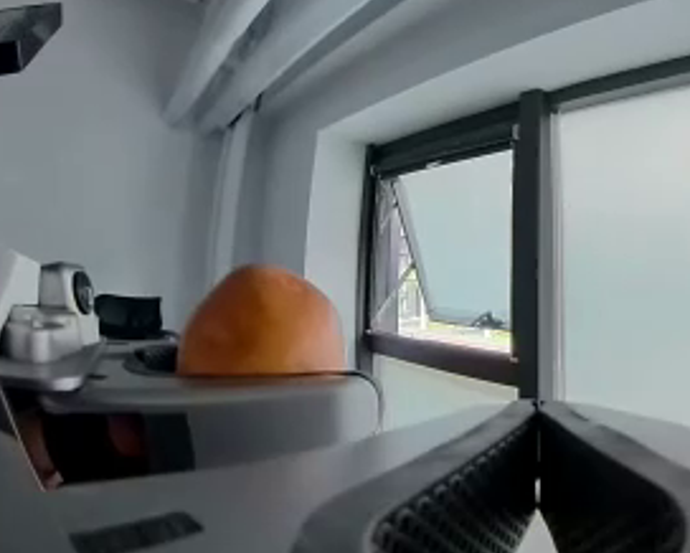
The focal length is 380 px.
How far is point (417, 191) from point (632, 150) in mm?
974

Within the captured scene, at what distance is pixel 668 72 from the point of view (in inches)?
24.44

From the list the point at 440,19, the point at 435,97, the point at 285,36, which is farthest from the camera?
the point at 285,36

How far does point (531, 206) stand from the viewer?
3.262 feet

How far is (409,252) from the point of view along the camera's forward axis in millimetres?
1798

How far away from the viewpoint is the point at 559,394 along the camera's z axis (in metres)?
1.007

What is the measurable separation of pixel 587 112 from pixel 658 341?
700 millimetres

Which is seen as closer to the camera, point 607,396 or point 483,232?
point 607,396

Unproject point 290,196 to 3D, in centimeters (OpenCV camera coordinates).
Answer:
(-25.1, -34.7, 181.4)

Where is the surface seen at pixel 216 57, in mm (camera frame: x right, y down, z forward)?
(-551, -795, 1451)

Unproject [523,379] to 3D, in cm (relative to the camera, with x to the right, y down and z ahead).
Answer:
(48.4, 31.5, 103.0)

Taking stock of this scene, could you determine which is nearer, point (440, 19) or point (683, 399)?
point (683, 399)

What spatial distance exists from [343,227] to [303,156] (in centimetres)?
35.8

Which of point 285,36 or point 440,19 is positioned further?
point 285,36

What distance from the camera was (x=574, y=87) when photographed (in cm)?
87.1

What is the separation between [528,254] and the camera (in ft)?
3.293

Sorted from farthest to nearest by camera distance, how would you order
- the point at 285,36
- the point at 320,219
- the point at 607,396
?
the point at 320,219 → the point at 285,36 → the point at 607,396

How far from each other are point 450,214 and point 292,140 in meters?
0.841

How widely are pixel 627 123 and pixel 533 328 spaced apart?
654 mm

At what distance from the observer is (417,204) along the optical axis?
1.672m

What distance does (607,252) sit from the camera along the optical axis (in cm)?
86.7

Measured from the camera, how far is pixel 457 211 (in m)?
1.457

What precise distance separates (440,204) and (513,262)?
0.562 meters
